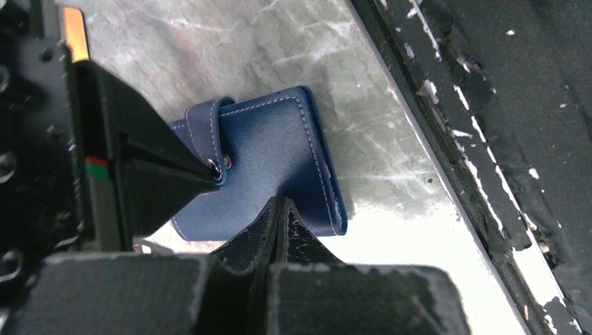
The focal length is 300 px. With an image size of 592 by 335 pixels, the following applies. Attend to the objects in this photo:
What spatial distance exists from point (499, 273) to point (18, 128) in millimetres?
181

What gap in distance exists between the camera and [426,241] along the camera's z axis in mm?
145

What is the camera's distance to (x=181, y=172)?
0.385 ft

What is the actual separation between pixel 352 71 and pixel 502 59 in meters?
0.06

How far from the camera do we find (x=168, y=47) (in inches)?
6.32

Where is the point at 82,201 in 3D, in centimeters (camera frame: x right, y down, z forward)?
(-4.9, 0.7, 6.8)

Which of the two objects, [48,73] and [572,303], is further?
[572,303]

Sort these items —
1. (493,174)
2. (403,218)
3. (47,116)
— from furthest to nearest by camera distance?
(403,218)
(493,174)
(47,116)

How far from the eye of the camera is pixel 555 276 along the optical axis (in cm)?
12.7

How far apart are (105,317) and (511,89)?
134mm

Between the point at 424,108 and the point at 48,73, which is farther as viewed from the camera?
the point at 424,108

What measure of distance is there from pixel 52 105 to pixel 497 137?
0.14 metres

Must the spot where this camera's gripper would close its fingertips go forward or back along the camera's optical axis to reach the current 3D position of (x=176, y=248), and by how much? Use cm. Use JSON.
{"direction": "forward", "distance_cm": 7.1}

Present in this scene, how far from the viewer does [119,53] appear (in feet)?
0.57

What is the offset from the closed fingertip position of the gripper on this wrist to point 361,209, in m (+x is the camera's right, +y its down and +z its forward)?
(0.039, 0.003, 0.003)

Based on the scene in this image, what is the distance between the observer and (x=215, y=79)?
0.16m

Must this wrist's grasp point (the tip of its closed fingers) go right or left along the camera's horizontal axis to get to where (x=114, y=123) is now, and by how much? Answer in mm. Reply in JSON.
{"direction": "left", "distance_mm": 43}

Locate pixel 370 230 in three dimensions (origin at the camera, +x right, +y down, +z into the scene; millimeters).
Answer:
(38, 31, 154)

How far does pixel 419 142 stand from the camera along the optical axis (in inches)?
5.11

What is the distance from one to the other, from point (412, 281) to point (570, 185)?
0.12 metres

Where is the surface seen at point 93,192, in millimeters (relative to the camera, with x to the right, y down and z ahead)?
(-48, 6, 71)

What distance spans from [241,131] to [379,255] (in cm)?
9.5

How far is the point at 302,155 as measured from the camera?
0.453 ft

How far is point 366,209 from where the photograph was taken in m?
0.15

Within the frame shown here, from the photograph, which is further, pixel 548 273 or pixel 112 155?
pixel 548 273

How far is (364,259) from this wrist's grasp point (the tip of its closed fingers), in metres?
0.06

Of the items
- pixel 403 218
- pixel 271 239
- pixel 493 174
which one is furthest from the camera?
pixel 403 218
